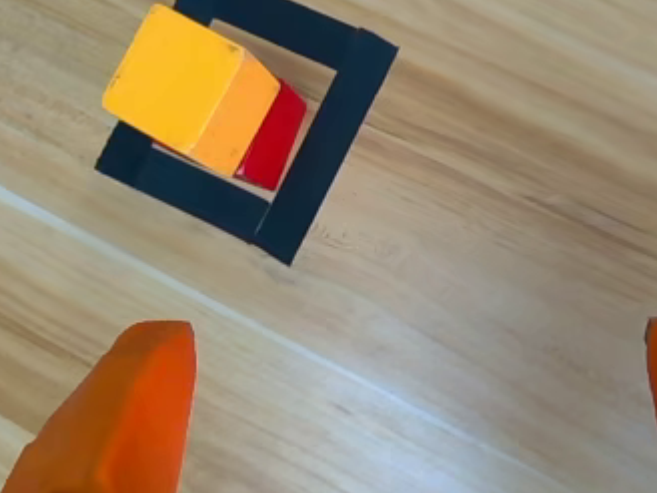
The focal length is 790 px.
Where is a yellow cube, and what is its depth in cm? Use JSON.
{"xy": [187, 87], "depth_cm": 25.8}
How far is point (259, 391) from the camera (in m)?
0.333
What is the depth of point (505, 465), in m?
0.314
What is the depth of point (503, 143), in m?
0.319
